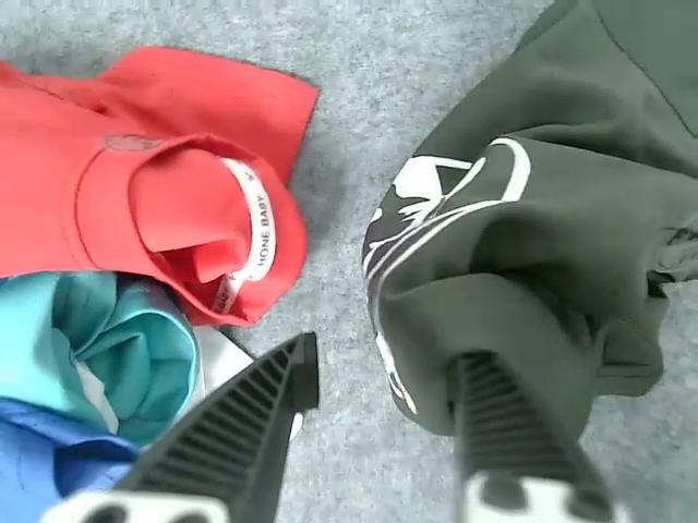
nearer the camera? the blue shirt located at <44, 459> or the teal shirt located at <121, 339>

the blue shirt

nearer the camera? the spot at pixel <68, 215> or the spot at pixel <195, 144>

the spot at pixel <68, 215>

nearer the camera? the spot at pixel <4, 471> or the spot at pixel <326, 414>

the spot at pixel <4, 471>

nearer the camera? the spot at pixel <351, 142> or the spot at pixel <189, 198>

the spot at pixel <189, 198>

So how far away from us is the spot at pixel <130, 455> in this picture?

about 19.2 cm

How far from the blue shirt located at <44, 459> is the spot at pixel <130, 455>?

about 3.5 cm

